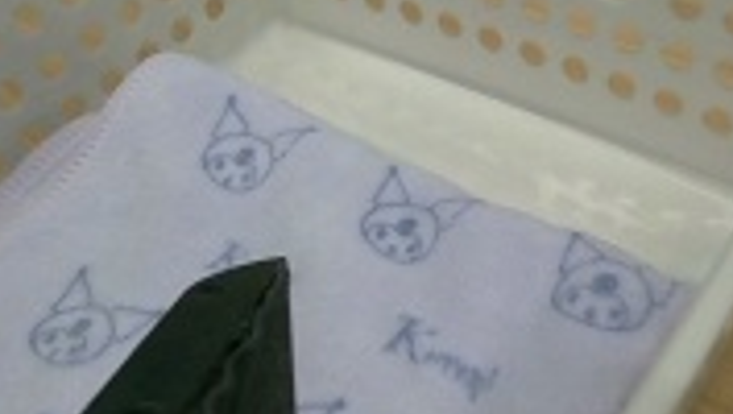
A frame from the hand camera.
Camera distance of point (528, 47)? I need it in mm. 268 mm
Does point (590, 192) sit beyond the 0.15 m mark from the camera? Yes
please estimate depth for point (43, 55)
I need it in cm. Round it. 27 cm
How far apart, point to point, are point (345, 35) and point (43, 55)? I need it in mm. 98 mm
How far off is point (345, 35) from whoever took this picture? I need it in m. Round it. 0.32 m
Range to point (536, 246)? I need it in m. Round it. 0.22 m
